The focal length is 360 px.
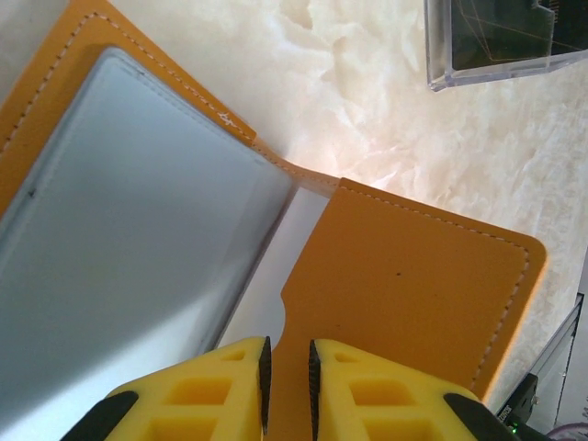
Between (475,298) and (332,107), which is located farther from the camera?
(332,107)

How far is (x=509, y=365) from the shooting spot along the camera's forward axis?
1.293 feet

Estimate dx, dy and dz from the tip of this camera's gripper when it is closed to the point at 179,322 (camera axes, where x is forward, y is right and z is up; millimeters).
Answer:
(23, -36, 2)

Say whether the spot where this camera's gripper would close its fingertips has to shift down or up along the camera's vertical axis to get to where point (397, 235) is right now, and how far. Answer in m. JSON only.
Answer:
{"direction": "up", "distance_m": 0.031}

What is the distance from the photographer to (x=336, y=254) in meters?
0.102

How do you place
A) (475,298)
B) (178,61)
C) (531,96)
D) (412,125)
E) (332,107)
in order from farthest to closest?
(531,96)
(412,125)
(332,107)
(178,61)
(475,298)

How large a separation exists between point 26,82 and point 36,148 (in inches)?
0.56

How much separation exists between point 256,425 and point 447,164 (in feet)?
0.613

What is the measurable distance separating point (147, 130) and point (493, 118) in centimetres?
22.7

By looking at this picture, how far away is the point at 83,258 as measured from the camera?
9.1cm

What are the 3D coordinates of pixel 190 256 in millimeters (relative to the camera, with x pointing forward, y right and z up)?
(113, -30, -10)

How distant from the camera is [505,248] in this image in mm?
80

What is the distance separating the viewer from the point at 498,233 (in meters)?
0.083

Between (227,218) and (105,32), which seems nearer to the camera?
(105,32)

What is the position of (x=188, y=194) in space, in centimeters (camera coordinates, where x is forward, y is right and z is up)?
(10.6, -2.9, 0.9)

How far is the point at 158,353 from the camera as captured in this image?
11.4 centimetres

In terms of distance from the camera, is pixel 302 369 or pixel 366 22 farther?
pixel 366 22

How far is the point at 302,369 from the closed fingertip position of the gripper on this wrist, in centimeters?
0.5

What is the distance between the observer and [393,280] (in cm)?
9.0

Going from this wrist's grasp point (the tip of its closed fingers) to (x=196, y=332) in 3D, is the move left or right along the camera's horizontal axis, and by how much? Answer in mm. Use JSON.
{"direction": "left", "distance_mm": 32}

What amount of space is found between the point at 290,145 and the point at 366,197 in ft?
0.135

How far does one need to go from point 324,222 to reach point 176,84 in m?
0.058

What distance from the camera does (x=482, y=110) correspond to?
0.731ft

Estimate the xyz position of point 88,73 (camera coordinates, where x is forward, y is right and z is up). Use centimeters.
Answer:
(8.0, -4.5, 3.4)

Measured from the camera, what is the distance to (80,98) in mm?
80

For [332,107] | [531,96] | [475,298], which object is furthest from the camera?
[531,96]

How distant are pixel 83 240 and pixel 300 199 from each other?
75mm
